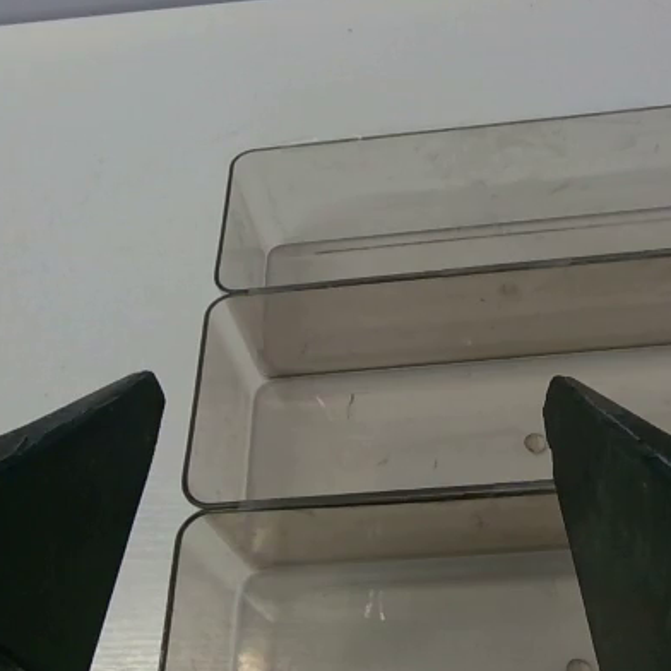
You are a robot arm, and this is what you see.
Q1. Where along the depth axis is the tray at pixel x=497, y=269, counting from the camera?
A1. I'd estimate 22.8 cm.

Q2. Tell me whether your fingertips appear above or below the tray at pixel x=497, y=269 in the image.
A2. The fingertips appear below the tray at pixel x=497, y=269 in the image.

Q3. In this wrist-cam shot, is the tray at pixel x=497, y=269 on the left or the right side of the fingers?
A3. I'd say right.

